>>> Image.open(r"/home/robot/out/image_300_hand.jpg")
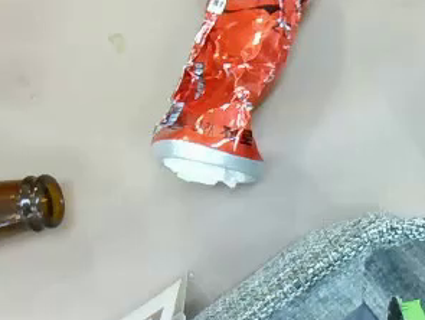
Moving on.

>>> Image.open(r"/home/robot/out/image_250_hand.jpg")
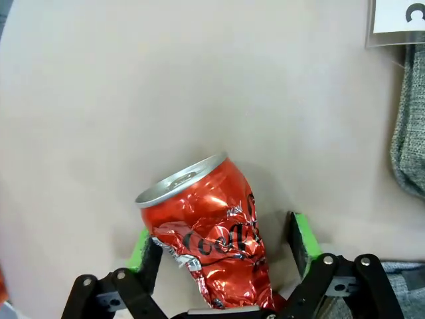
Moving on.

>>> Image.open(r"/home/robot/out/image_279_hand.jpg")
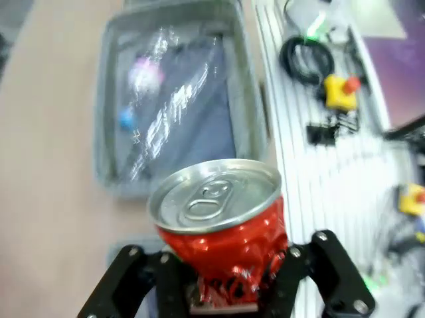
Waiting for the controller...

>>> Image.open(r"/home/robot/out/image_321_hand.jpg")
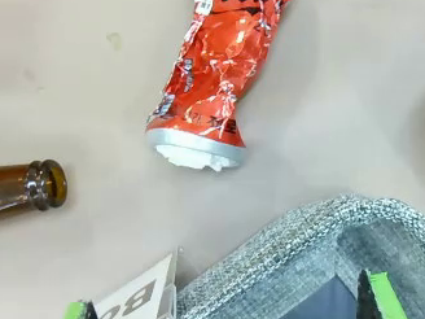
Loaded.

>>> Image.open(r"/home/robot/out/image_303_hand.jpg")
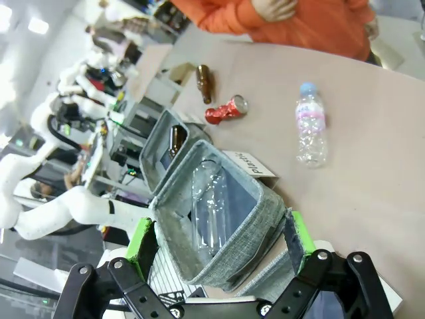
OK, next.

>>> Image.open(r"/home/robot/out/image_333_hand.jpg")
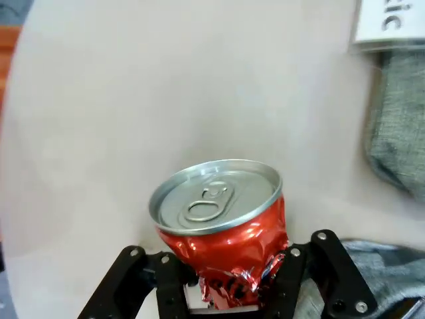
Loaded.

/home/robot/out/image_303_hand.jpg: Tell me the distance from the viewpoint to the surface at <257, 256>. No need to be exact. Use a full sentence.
The camera is separated from the surface at <257, 256> by 16 inches.

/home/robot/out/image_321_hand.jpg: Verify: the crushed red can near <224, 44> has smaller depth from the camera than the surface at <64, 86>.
Yes.

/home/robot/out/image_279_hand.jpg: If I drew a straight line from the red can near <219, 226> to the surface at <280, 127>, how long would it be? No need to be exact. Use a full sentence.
The Euclidean distance from the red can near <219, 226> to the surface at <280, 127> measures 20 inches.

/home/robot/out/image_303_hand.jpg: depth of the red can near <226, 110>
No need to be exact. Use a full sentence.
The depth of the red can near <226, 110> is 25 inches.

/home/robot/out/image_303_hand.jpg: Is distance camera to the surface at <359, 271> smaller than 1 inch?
No.

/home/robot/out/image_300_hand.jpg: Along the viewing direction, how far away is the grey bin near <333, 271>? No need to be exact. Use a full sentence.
The distance between the lens and the grey bin near <333, 271> is 7 inches.

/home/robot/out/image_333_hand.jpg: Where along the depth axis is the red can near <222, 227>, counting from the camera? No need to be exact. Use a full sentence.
The red can near <222, 227> has a depth from the camera of 4 inches.

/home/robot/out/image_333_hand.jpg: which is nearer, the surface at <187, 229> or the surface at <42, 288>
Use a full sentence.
Depth-wise, of the surface at <187, 229> and the surface at <42, 288>, the nearer is the surface at <187, 229>.

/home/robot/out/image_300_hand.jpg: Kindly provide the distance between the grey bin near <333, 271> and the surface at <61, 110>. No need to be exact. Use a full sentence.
The straight-line distance between the grey bin near <333, 271> and the surface at <61, 110> is 7 inches.

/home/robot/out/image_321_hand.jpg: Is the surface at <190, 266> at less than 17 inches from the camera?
Yes.

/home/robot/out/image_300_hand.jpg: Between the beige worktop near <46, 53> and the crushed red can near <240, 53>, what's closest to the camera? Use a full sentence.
The nearer to the camera, of the beige worktop near <46, 53> and the crushed red can near <240, 53>, is the crushed red can.

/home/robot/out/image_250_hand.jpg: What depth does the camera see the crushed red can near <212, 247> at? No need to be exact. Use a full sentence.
The crushed red can near <212, 247> has a depth from the camera of 4 inches.

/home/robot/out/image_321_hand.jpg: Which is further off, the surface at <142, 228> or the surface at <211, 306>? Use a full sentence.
Comparing the surface at <142, 228> with the surface at <211, 306>, the object at greater depth is the surface at <142, 228>.

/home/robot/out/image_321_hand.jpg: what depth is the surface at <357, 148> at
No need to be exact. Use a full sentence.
Seen from the camera, the surface at <357, 148> lies at a depth of 10 inches.

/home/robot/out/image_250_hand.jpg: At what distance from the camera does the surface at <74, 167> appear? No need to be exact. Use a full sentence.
The surface at <74, 167> has a depth from the camera of 6 inches.

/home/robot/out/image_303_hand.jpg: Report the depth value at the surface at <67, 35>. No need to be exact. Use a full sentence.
Relative to the camera, the surface at <67, 35> sits at a depth of 143 inches.

